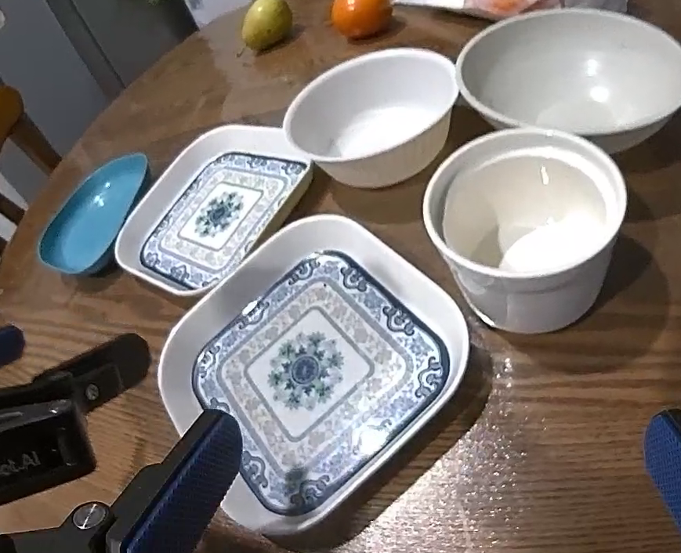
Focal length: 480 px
> Quick one: the point at (663, 428) or the point at (508, 10), which is farther out from the camera?
point at (508, 10)
> What's the distance to the point at (81, 360) from the camera position, in meters?
0.164
> how far between the point at (154, 45) and the point at (81, 360)
Give it in meters.
1.405
> Which one is more in the foreground, the point at (91, 30) or the point at (438, 421)?
point at (438, 421)
> What distance separates the point at (368, 460) from the camera, in meters?
0.205
> The point at (154, 45) — depth, in meters?
1.273
> Please compute the straight-line distance between the point at (438, 421) and the point at (508, 10). Give it in meters.
0.323
